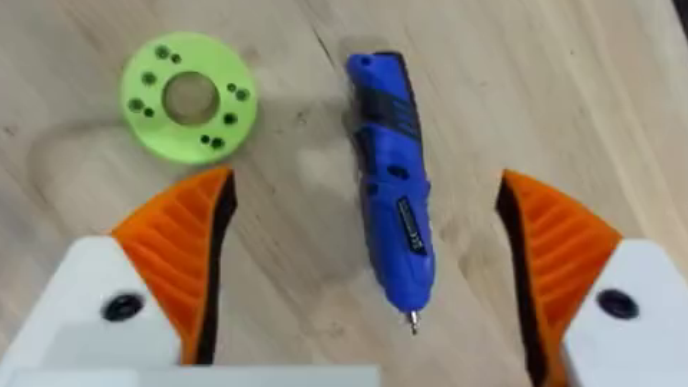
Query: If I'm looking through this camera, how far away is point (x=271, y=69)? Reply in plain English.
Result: Measured from the camera, point (x=271, y=69) is 15.3 inches away.
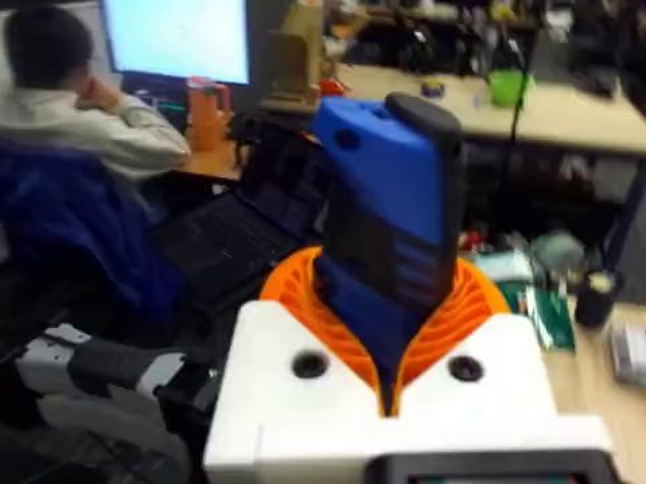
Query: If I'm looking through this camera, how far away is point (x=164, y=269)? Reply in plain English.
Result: Measured from the camera, point (x=164, y=269) is 71.8 inches away.
